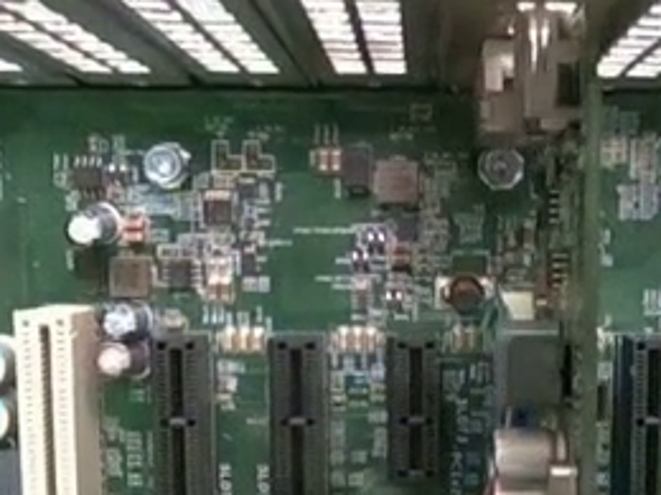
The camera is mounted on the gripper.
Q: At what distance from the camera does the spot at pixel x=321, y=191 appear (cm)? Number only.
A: 18.0
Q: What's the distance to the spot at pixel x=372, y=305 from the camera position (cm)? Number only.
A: 17.9
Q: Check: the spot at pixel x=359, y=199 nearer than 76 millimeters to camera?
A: No.
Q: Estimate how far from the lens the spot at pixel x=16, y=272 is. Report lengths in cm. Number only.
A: 18.4
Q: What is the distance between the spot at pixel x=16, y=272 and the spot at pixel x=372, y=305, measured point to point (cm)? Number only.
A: 6.3
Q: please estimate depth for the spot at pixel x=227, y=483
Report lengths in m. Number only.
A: 0.180
